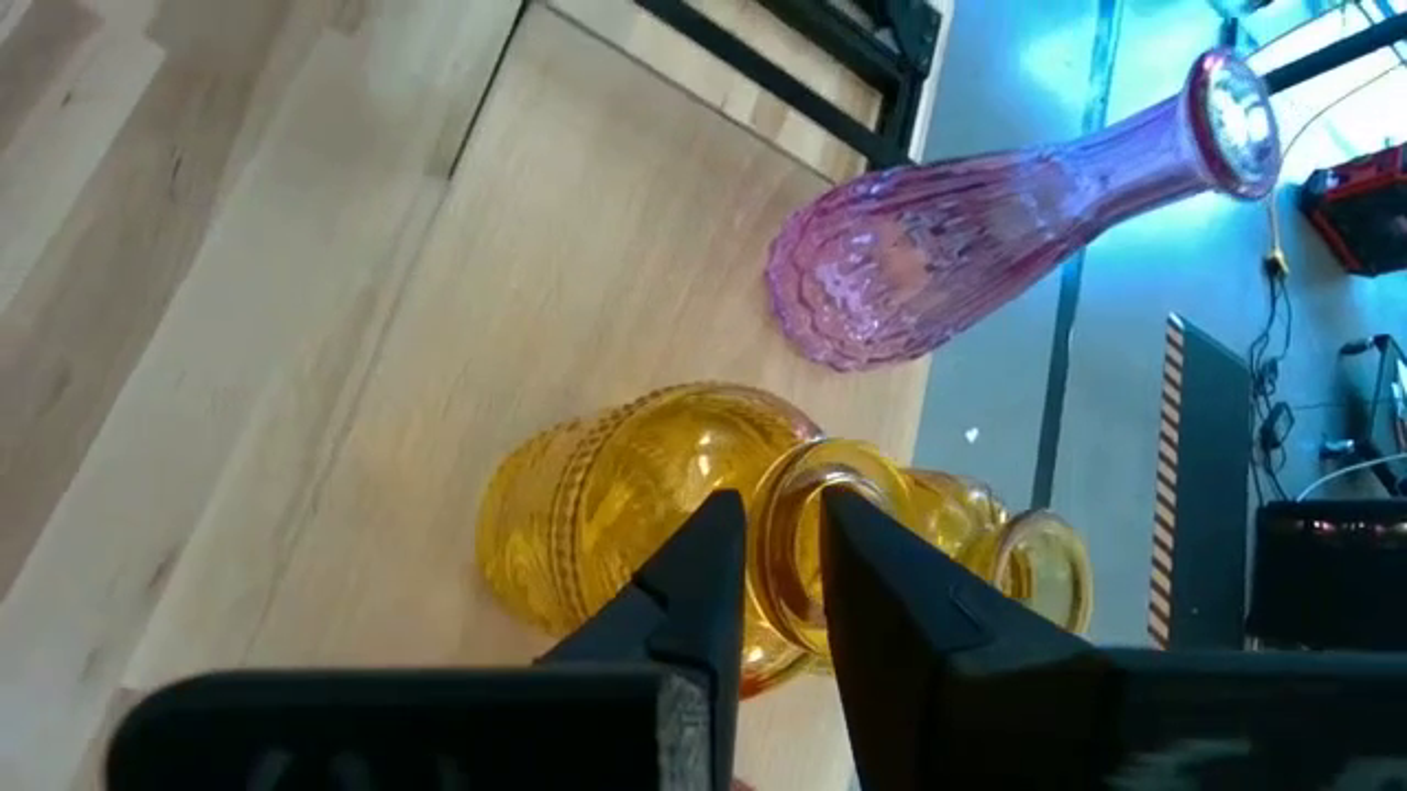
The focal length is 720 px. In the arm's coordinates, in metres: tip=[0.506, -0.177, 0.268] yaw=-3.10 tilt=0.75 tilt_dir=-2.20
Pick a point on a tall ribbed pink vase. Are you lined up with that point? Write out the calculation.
Tall ribbed pink vase: pixel (915, 249)
Where the gripper would land if lowered vertically: (453, 535)
Error right in the picture: about 0.091 m
Error up in the picture: about 0.085 m
Picture right, in the arm's axes = (cos(yaw), sin(yaw)) = (cos(-3.10), sin(-3.10)) = (-0.999, -0.042)
Picture up, in the arm's axes = (-sin(yaw), cos(yaw)) = (0.042, -0.999)
Move = error right * picture right + error up * picture up = 0.091 * (-0.999, -0.042) + 0.085 * (0.042, -0.999) = (-0.087, -0.089) m
New position = tip + move = (0.506, -0.177) + (-0.087, -0.089) = (0.419, -0.266) m
Distance to move = sqrt((-0.087)^2 + (-0.089)^2) = 0.124 m
Lined up (within 0.02 m)? 0.124 >= 0.02, so no
